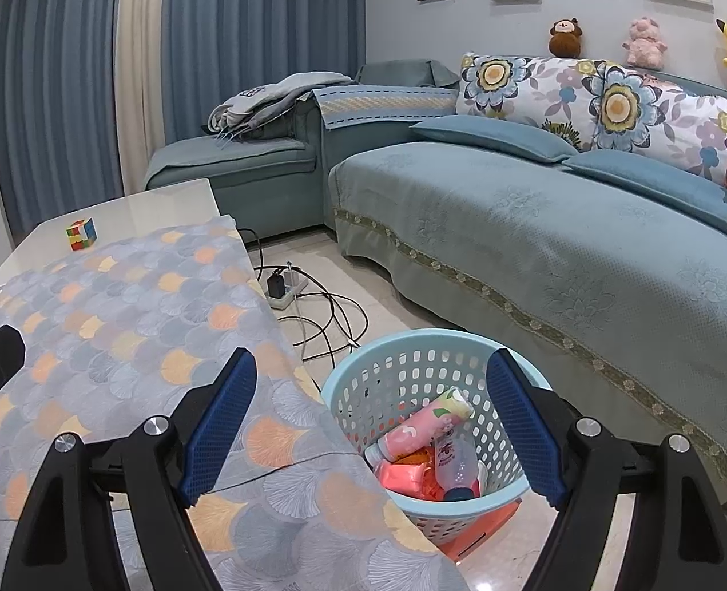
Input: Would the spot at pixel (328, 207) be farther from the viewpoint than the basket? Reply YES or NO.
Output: YES
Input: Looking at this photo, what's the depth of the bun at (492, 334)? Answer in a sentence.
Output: I don't see the bun anywhere in the frame.
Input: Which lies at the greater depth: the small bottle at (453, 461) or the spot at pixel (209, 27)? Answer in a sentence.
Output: Of the two, the small bottle at (453, 461) and the spot at pixel (209, 27), the farther is the spot at pixel (209, 27).
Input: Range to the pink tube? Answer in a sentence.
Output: The pink tube is at a depth of 463 mm.
